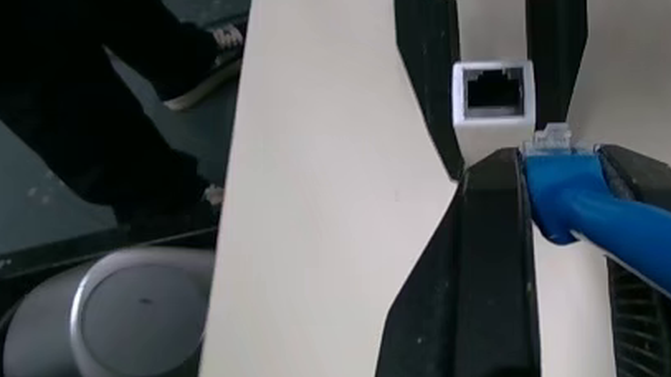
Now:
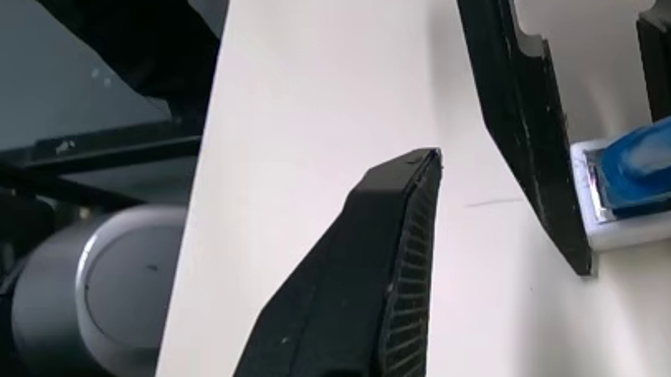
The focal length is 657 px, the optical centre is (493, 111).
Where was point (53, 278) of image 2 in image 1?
[46, 317]
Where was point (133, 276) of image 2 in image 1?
[127, 310]
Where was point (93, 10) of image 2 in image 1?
[45, 115]
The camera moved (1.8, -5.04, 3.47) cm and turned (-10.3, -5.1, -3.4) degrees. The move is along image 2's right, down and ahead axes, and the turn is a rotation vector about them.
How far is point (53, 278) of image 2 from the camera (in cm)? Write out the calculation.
Match in image 1: (46, 317)
Lens distortion: too large to triangulate
Depth ≈ 30.3 cm
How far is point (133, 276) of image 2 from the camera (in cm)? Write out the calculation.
Match in image 1: (127, 310)
Lens distortion: small
Corrected for the turn = (127, 310) rotated by (10.3, 5.1, 3.4) degrees = (204, 162)
Parallax in y = 162 − 276 = -114 px
Pixels from centre = 162 − 111 = 51 px
Depth = (focal length × move down − pixels from centre × move ahead) / parallax = (657 × (-5.04) − 51 × 3.47) / (-114) = (-3311.28 − 176.97) / (-114) = -3488.25 / (-114) = 30.6 cm
